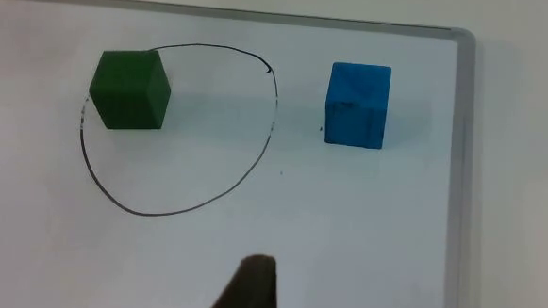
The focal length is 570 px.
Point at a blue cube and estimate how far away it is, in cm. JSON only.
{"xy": [357, 105], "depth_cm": 44.0}
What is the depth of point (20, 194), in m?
0.468
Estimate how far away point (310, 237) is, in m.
0.425
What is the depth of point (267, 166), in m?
0.472
